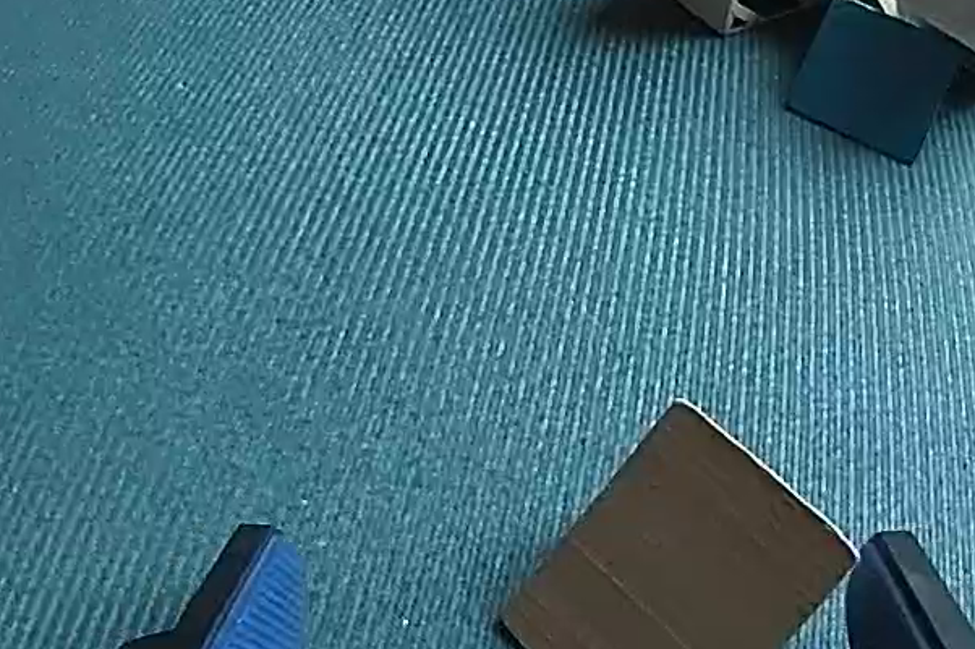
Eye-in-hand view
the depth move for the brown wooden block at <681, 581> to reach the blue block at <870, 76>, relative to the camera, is farther
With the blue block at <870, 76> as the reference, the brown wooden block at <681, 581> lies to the left in the picture.
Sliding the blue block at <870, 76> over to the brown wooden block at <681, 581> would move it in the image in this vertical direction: down.
